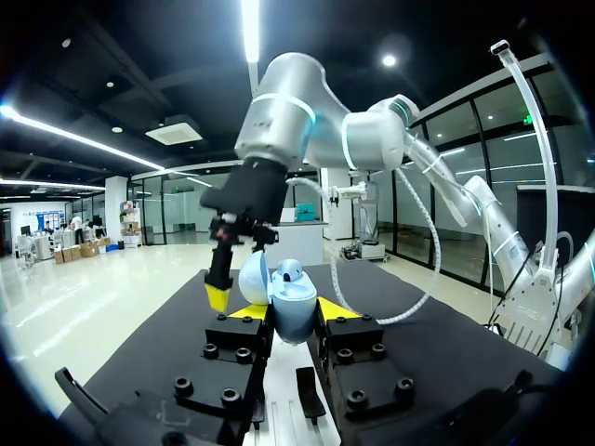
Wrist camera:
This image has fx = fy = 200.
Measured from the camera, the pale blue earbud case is 9.8 cm away.
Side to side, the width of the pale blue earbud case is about 2.5 cm.
